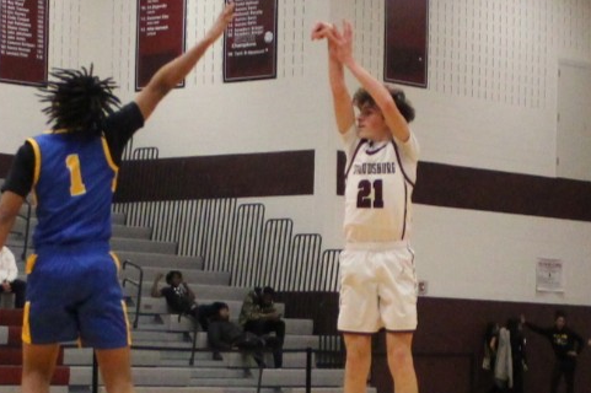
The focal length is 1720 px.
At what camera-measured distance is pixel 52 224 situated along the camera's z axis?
7023 millimetres

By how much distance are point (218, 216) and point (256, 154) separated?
117cm

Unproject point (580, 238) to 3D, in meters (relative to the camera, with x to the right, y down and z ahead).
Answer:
(5.04, 0.75, 30.32)

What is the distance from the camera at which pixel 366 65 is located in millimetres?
26763

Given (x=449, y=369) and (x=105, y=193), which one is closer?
(x=105, y=193)

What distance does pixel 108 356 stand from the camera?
706 cm

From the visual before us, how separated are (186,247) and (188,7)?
3.84 m

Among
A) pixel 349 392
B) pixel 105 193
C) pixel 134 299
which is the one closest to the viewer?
pixel 105 193

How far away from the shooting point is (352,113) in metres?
9.52

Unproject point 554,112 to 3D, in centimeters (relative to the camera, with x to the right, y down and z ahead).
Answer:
(452, -147, 3000)

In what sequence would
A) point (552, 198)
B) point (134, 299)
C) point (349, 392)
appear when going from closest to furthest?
point (349, 392) < point (134, 299) < point (552, 198)

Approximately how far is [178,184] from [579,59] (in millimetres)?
7699

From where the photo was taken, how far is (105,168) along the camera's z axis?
278 inches

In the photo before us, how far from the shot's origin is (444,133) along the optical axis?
27.8m

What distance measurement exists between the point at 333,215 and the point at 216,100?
9.39 ft

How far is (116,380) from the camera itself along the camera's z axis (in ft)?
23.1

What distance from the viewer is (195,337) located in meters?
23.4

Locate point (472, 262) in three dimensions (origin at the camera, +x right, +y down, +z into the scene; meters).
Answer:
(2.93, 1.09, 28.40)

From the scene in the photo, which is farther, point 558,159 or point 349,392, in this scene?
point 558,159

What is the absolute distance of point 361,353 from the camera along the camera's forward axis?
31.3 feet

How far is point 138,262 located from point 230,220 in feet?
5.92

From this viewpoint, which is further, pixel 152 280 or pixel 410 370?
pixel 152 280

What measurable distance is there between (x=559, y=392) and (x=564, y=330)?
1775mm
